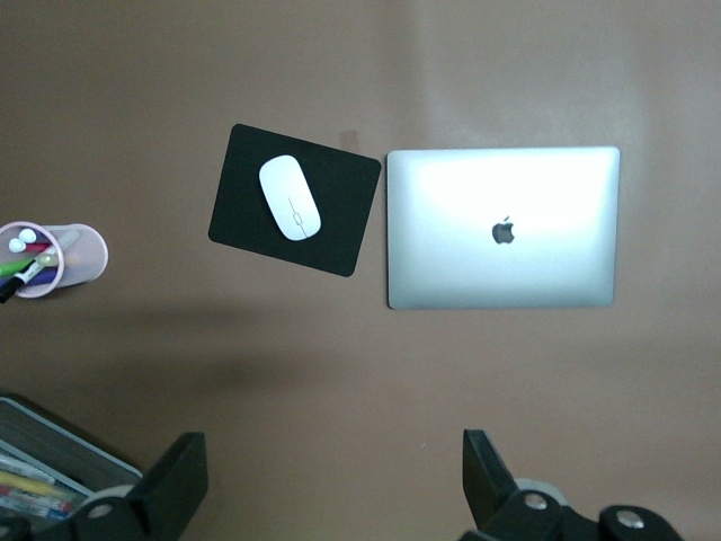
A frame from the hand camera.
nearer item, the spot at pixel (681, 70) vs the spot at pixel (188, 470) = the spot at pixel (188, 470)
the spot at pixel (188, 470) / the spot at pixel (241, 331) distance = 49.0 cm
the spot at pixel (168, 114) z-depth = 57.9 cm
